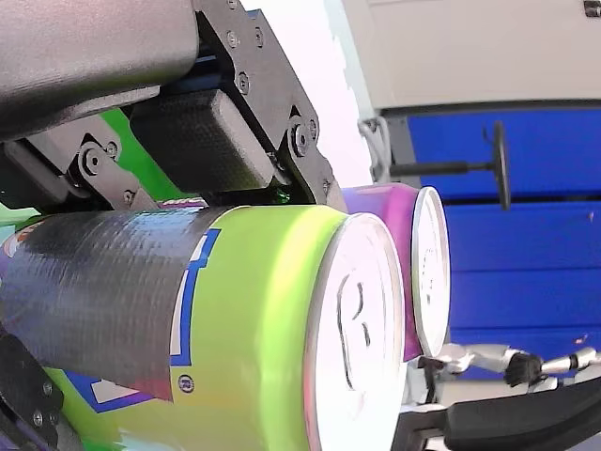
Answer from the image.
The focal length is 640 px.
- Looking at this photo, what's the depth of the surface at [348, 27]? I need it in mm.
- Close to 2389 mm.
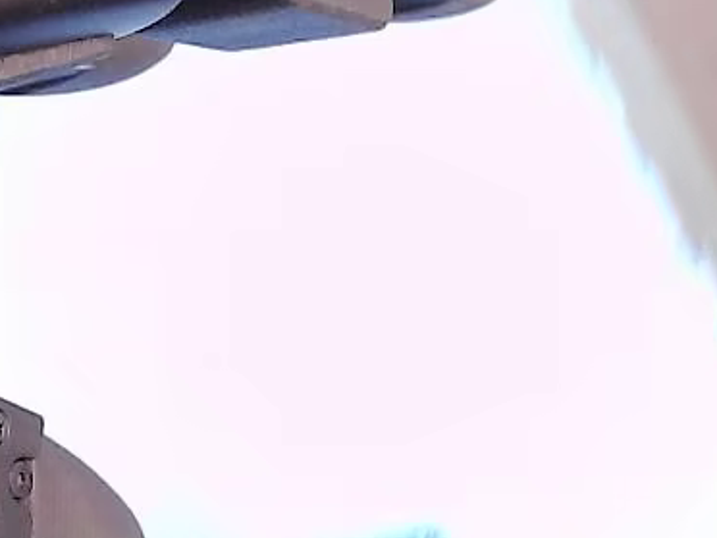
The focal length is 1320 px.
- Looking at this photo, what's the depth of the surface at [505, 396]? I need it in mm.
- Close to 414 mm.
